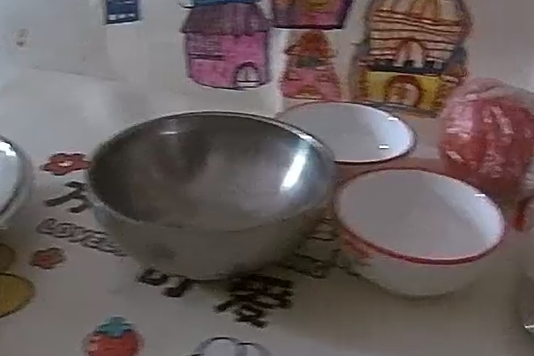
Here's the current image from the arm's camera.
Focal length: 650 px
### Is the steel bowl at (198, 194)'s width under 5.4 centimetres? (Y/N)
N.

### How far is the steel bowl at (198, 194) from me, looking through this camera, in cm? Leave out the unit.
33.6

